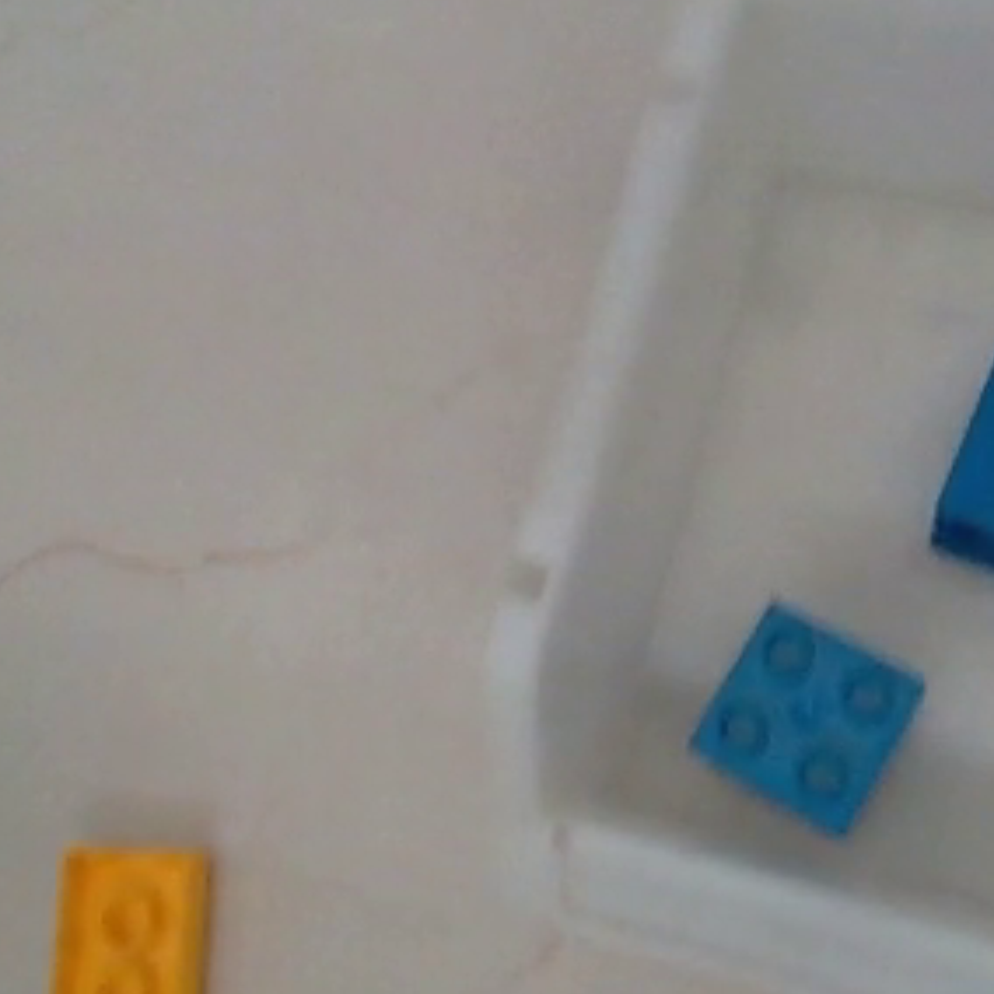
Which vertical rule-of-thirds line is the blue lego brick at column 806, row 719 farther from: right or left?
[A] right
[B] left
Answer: [B] left
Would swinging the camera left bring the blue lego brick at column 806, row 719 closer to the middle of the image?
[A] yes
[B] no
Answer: [B] no
